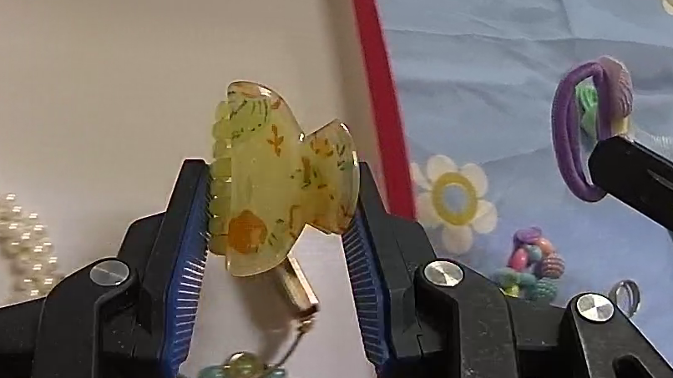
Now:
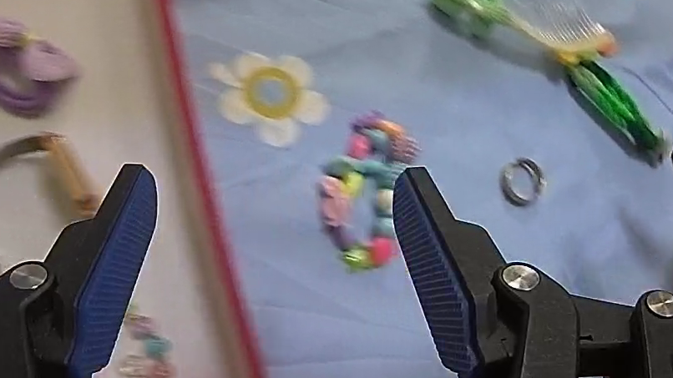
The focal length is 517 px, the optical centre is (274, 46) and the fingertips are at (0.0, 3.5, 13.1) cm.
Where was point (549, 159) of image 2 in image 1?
[645, 282]
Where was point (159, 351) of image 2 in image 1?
out of view
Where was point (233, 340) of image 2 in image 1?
out of view
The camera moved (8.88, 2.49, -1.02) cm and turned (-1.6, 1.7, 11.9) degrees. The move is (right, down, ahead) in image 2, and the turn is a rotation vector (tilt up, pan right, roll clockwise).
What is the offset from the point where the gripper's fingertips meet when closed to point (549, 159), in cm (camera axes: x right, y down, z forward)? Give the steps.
Same point in image 1: (645, 282)
Lens distortion: too large to triangulate
Depth: about 24.3 cm
Right of the camera: about 14.7 cm
Down from the camera: about 6.1 cm
From the fingertips = (right, down, depth) - fingertips = (14.7, 6.1, 24.3) - (0.0, 3.5, 13.1) = (14.7, 2.6, 11.2) cm
Between the fingers? no
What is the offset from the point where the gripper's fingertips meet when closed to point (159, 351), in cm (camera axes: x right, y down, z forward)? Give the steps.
Same point in image 1: out of view, so can't triangulate
Depth: about 16.3 cm
Right of the camera: about -4.2 cm
Down from the camera: about 11.2 cm
From the fingertips = (right, down, depth) - fingertips = (-4.2, 11.2, 16.3) - (0.0, 3.5, 13.1) = (-4.2, 7.7, 3.2) cm
Between the fingers? no
